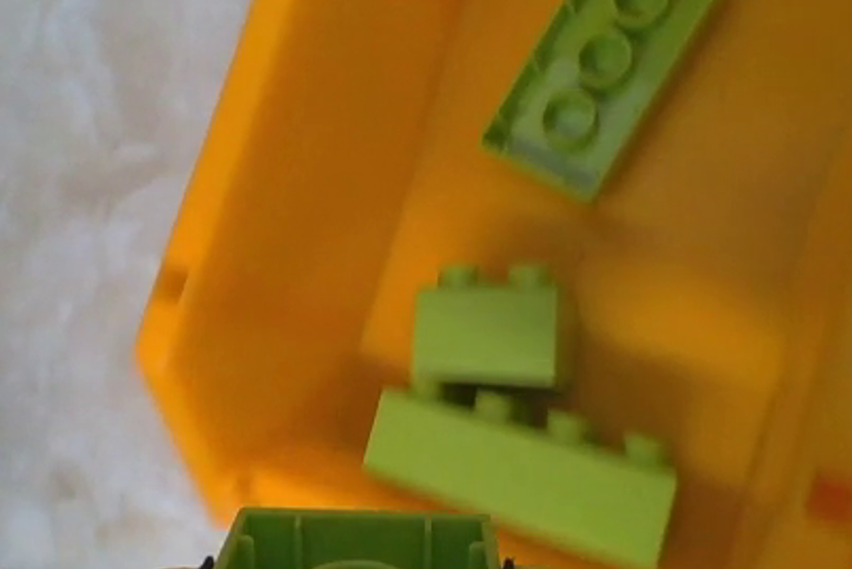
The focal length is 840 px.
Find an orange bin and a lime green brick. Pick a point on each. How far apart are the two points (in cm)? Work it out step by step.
Orange bin: pixel (791, 273), depth ≈ 18.4 cm
Lime green brick: pixel (584, 496), depth ≈ 16.5 cm
Gap across the image ≈ 6.9 cm
Depth gap = 18.4 − 16.5 = 1.9 cm
Distance = √(gap across the image² + depth gap²) = √(6.9² + 1.9²) = 7.2 cm
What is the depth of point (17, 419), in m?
0.27
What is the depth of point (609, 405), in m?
0.20
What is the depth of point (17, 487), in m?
0.27
